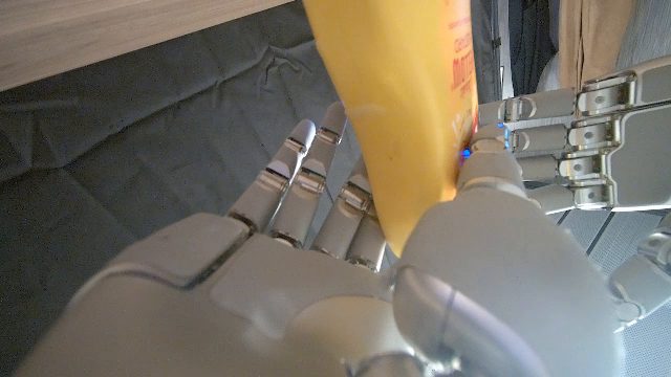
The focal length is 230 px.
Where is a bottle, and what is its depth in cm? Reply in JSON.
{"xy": [404, 115], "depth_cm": 8.7}
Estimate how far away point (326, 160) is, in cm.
11.6
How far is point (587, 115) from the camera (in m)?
0.17
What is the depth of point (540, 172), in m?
0.19
